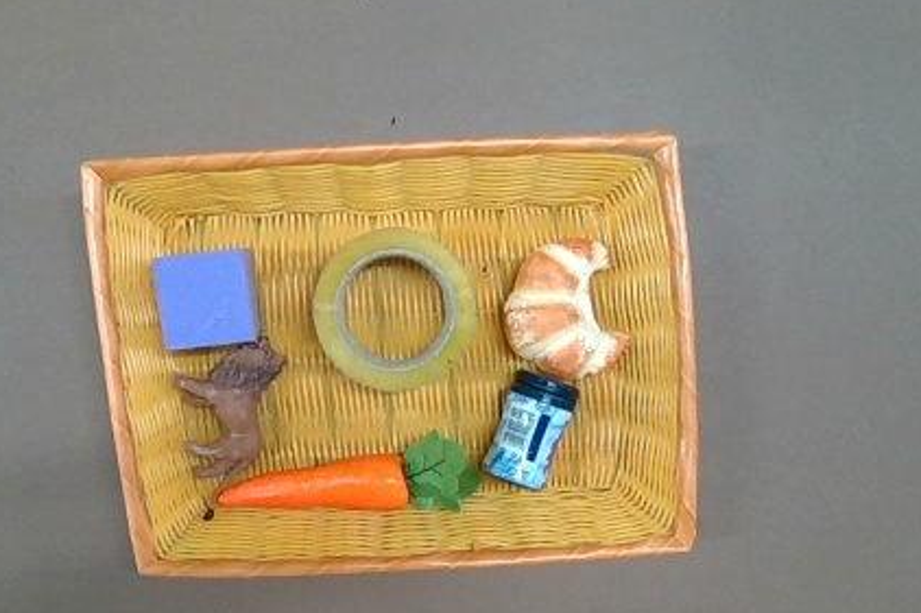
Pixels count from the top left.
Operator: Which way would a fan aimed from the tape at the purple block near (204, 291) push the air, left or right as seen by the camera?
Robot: left
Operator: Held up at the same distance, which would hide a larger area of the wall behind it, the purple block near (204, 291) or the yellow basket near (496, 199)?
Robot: the yellow basket
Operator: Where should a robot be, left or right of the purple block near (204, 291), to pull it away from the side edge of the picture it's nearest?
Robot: right
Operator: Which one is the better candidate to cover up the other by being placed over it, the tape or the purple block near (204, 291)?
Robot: the tape
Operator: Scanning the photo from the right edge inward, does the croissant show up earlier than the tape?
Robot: yes
